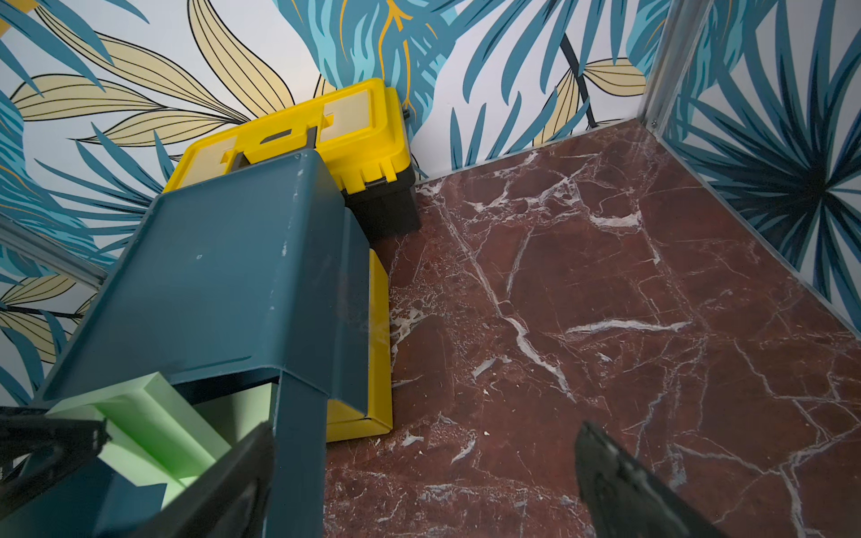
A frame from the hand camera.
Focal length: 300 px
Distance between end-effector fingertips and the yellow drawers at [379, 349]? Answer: 0.265 m
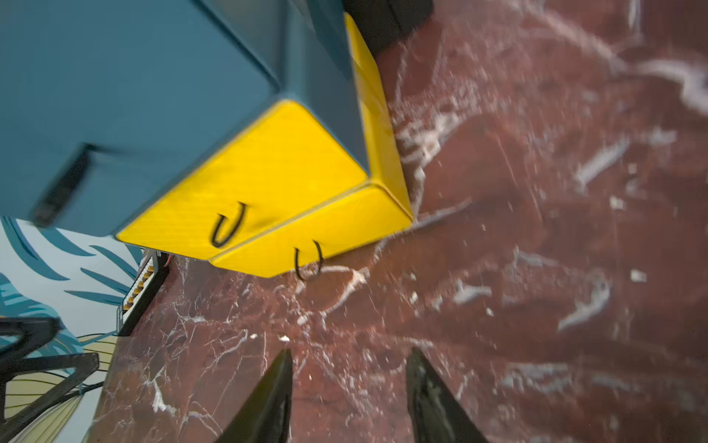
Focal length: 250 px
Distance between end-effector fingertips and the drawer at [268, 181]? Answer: 0.100 m
